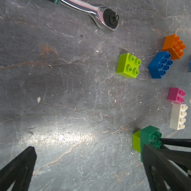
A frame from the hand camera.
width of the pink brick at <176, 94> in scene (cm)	4
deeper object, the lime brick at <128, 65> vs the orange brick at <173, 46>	orange brick
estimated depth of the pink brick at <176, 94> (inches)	10
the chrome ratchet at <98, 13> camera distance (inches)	6
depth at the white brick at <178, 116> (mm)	278
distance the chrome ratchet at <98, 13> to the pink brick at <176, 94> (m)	0.26
